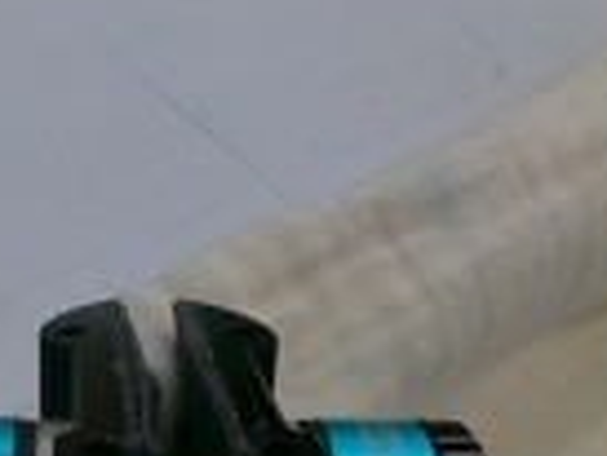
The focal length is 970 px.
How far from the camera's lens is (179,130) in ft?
0.85

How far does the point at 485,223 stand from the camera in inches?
7.03

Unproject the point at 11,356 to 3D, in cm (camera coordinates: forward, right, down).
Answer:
(18.0, -5.6, 2.4)

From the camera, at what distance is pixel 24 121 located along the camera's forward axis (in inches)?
9.44

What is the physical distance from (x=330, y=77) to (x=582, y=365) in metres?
0.12

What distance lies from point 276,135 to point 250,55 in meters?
0.04

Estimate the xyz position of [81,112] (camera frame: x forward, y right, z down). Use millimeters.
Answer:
(251, -58, -31)

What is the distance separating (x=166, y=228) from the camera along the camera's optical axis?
226 mm

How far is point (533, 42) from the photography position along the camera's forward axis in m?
0.37

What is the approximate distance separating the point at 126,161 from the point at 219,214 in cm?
2.8

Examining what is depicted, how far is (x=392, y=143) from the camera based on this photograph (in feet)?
0.94

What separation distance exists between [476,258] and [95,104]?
0.12m

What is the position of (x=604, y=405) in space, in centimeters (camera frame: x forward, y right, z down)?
(22.8, 6.3, 3.9)

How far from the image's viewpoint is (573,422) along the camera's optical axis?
0.22m

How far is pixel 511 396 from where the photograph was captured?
219 mm

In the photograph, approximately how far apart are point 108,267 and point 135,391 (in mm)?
126

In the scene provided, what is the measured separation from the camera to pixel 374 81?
1.031 feet
